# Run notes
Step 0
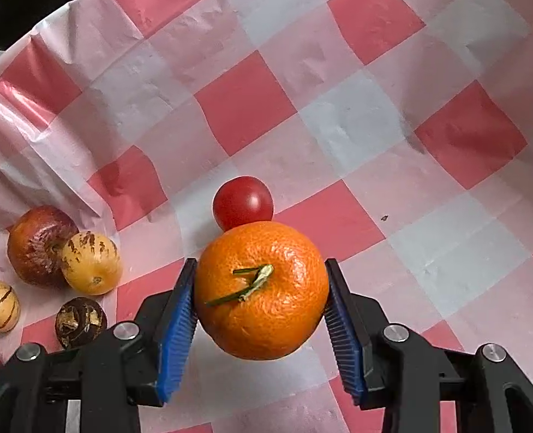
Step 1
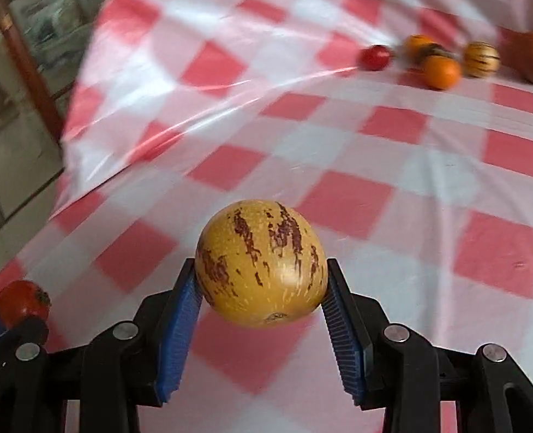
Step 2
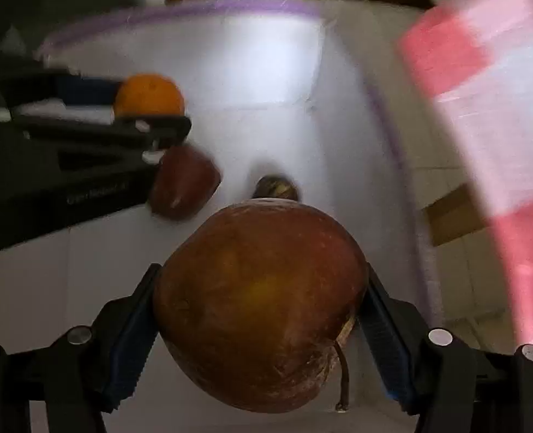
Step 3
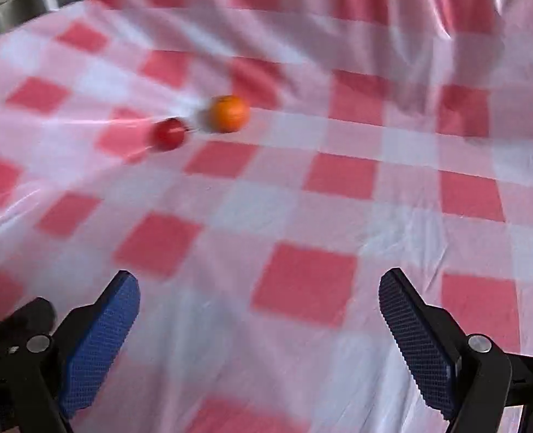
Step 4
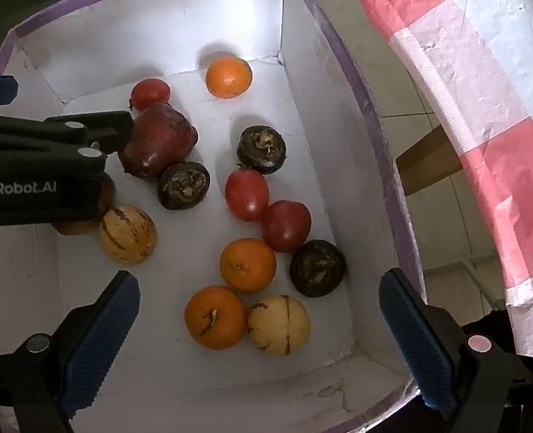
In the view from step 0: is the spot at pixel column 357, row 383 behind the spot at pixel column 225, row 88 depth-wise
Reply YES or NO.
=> NO
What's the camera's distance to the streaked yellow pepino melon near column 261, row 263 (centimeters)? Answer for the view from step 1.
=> Approximately 9.9 centimetres
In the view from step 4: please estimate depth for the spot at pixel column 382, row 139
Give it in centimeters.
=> Approximately 16.7 centimetres
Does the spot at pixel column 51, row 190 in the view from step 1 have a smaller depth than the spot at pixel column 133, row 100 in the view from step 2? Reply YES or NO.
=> NO
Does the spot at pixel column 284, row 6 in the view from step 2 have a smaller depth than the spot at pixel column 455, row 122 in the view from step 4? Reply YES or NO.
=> NO
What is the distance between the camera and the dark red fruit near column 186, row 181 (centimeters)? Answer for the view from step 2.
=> Approximately 25.1 centimetres
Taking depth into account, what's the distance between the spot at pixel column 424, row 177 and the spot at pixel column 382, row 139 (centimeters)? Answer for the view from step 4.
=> Approximately 13.0 centimetres
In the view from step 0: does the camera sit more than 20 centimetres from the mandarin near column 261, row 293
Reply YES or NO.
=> NO
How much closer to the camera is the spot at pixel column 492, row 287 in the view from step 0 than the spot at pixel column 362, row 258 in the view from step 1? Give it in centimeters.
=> 6.9 centimetres
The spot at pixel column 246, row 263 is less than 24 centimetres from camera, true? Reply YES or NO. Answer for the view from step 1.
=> YES
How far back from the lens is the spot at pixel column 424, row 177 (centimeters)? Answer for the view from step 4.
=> Approximately 27.1 centimetres
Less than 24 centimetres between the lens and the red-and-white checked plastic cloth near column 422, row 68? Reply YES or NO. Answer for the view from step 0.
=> YES
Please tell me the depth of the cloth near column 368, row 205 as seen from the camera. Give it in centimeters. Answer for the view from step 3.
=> Approximately 24.9 centimetres
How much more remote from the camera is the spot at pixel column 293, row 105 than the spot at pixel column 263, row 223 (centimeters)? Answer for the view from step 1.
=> Approximately 24.3 centimetres
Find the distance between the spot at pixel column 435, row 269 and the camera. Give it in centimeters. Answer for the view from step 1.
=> Approximately 17.7 centimetres
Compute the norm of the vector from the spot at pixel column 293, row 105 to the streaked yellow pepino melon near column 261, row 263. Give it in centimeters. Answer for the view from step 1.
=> Approximately 28.4 centimetres
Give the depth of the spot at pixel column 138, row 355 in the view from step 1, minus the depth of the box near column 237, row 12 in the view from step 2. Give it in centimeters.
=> -16.5 centimetres
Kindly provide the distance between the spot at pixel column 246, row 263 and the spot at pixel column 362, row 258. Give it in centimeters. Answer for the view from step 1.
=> Approximately 11.6 centimetres
